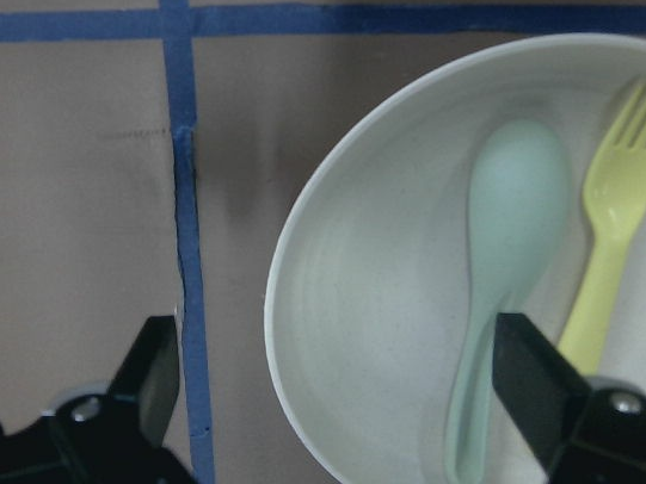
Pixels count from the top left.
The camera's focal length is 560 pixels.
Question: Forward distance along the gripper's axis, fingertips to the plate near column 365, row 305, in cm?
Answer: Approximately 6.8 cm.

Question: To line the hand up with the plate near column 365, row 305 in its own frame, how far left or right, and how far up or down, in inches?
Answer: Shift 0.6 in right and 0.8 in down.

